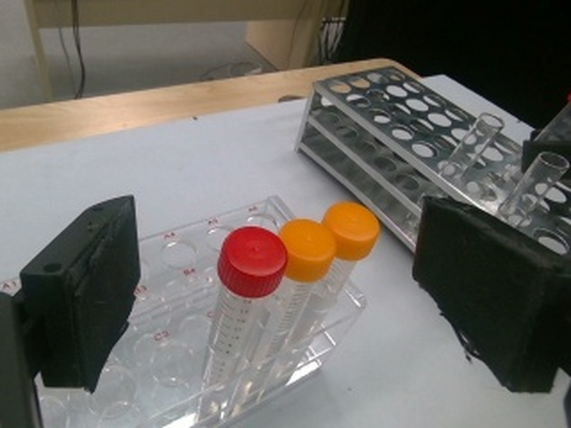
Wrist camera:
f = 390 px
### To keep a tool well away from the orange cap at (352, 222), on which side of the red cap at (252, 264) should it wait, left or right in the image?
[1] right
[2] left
2

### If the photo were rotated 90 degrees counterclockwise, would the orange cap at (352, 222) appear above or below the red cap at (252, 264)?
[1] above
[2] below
1

